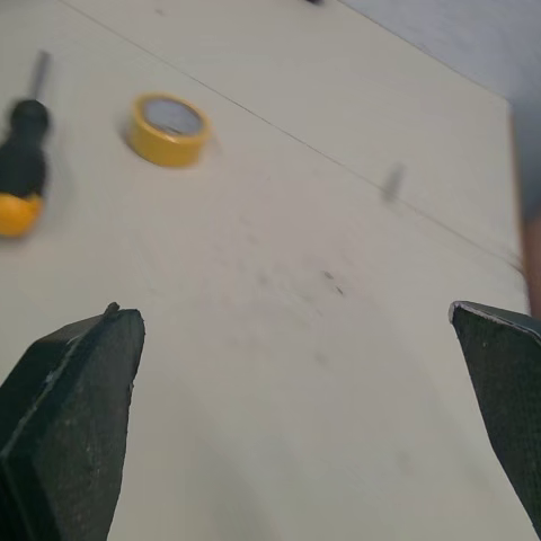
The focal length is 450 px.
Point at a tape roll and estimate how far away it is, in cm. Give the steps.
Location: (170, 127)
Edges: (132, 115), (202, 146)
Size in the image = √((202 − 132)² + (146 − 115)²) = 77 px
Actual size ≈ 4.4 cm
Distance = focal length × actual size / size in the image = 450 × 4.4 / 77 = 25.7 cm
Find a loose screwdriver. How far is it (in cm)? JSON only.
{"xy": [14, 170], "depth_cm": 19.2}
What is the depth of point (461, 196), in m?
0.393
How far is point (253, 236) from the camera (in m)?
0.259
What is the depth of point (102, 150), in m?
0.252
